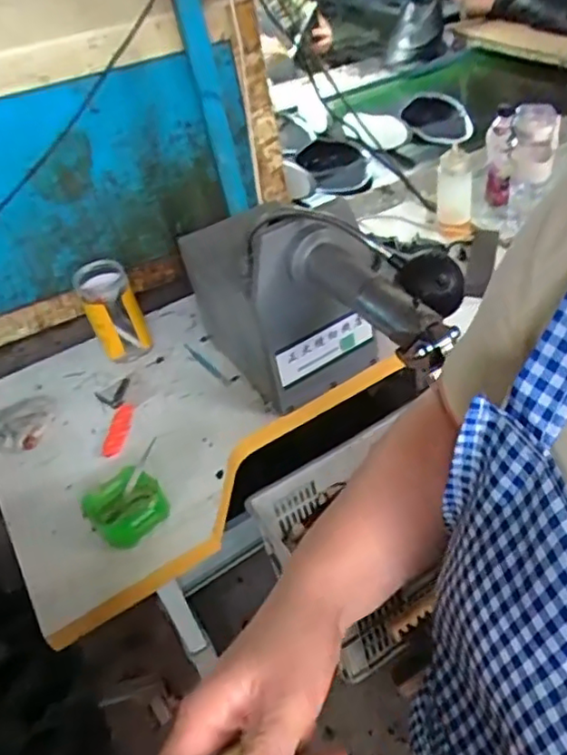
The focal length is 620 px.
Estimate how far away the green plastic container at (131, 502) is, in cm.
83.1
